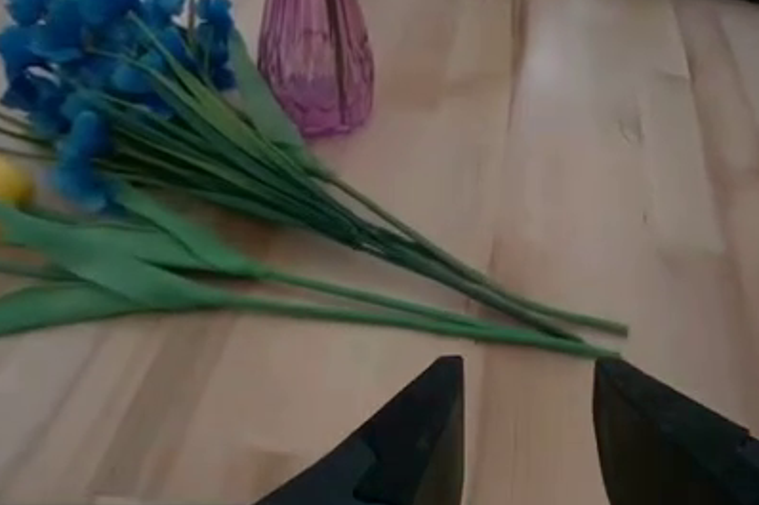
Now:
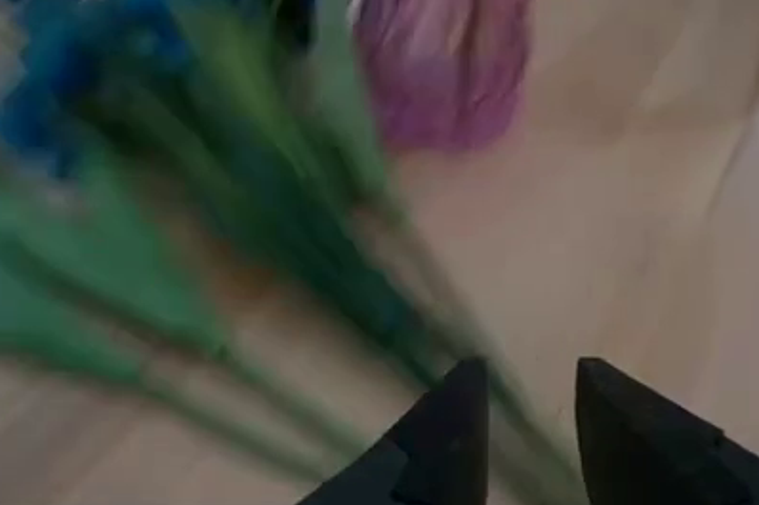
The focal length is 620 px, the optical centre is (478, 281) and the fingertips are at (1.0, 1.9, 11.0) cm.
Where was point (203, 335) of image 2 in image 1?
[253, 270]
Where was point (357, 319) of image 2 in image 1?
[342, 239]
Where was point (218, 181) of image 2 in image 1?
[225, 181]
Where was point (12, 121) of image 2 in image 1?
[75, 179]
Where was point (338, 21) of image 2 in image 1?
[250, 69]
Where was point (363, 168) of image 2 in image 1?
[302, 154]
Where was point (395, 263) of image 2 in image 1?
[349, 204]
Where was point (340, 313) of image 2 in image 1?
[329, 237]
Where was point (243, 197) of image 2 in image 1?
[244, 185]
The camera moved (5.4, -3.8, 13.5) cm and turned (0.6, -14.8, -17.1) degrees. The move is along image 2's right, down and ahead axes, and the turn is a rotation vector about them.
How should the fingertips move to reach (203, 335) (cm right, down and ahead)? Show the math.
Match in image 1: (253, 270)
Lens distortion: small
With the camera's turn undone = (253, 270) rotated by (-0.6, 14.8, 17.1) degrees = (431, 238)
Shift in x = 431 - 203 = 228 px
Pixels from centre = 431 - 478 = -47 px
Depth = (focal length * move right - pixels from centre * move ahead) / shift = (620 * 5.4 - (-47) * 13.5) / 228 = (3348 - (-634.5)) / 228 = 3982.5 / 228 = 17.5 cm
Right of the camera = (x - centre x) * depth / focal length = (203 - 478) * 17.5 / 620 = -7.8 cm
Down from the camera = (y - centre y) * depth / focal length = (335 - 281) * 17.5 / 620 = 1.5 cm
Offset = (right, down, depth) - fingertips = (-7.8, 1.5, 17.5) - (1.0, 1.9, 11.0) = (-8.8, -0.4, 6.5) cm
If I closed now, would that point be between the fingertips? no
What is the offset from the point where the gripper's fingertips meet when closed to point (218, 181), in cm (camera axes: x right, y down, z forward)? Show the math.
Match in image 1: (225, 181)
Lens distortion: small
With the camera's turn undone = (225, 181) rotated by (-0.6, 14.8, 17.1) degrees = (432, 151)
Shift in x = 432 - 218 = 214 px
Pixels from centre = 432 - 478 = -46 px
Depth = (focal length * move right - pixels from centre * move ahead) / shift = (620 * 5.4 - (-46) * 13.5) / 214 = (3348 - (-621)) / 214 = 3969 / 214 = 18.5 cm
Right of the camera = (x - centre x) * depth / focal length = (218 - 478) * 18.5 / 620 = -7.8 cm
Down from the camera = (y - centre y) * depth / focal length = (181 - 281) * 18.5 / 620 = -3.0 cm
Offset = (right, down, depth) - fingertips = (-7.8, -3.0, 18.5) - (1.0, 1.9, 11.0) = (-8.8, -4.9, 7.5) cm
If I closed now, would that point be between the fingertips? no
